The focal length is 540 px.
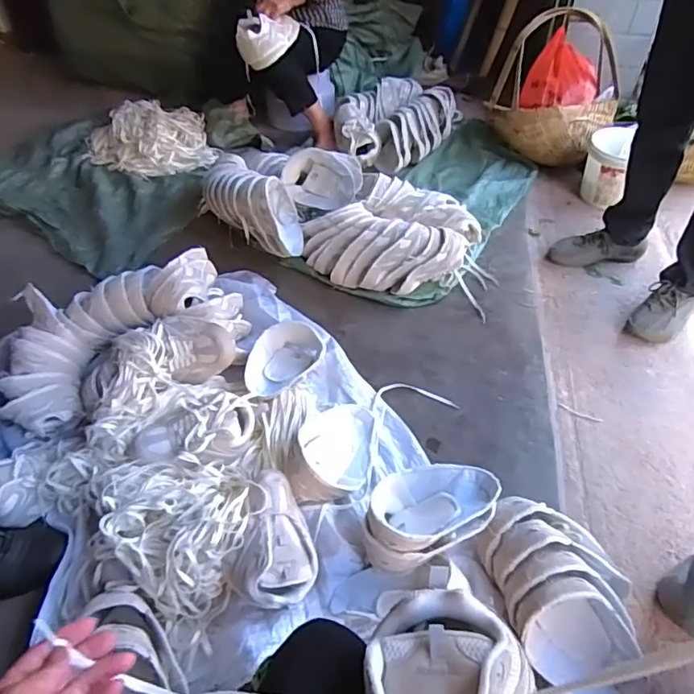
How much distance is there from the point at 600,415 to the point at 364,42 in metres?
1.90

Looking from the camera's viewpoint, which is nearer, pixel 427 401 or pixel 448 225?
pixel 427 401

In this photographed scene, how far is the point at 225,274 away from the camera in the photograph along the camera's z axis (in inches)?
57.87

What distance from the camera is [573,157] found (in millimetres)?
1743

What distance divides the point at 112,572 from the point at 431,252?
3.162 feet

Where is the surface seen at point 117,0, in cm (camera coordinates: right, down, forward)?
(-92.6, -140.1, 216.9)

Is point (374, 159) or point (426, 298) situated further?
point (374, 159)

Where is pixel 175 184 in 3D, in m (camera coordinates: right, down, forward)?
(-0.615, -0.581, 1.920)

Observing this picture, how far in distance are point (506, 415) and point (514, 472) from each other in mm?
138

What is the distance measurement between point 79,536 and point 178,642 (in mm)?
278

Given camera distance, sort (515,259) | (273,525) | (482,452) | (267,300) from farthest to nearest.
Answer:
(515,259) → (267,300) → (482,452) → (273,525)

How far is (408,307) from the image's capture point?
1.37m

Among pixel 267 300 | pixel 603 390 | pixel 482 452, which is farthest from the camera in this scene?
pixel 267 300

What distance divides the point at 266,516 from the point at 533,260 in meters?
1.04

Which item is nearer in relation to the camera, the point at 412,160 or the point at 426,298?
the point at 426,298

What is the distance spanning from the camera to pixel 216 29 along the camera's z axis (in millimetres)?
2170

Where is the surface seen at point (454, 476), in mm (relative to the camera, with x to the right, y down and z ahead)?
(186, 224, 929)

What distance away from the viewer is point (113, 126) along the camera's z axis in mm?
2041

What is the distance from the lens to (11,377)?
3.668ft

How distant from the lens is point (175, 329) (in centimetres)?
111.2

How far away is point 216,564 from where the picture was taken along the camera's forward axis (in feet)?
2.81

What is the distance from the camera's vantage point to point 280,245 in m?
1.43

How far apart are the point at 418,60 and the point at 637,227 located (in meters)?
1.41
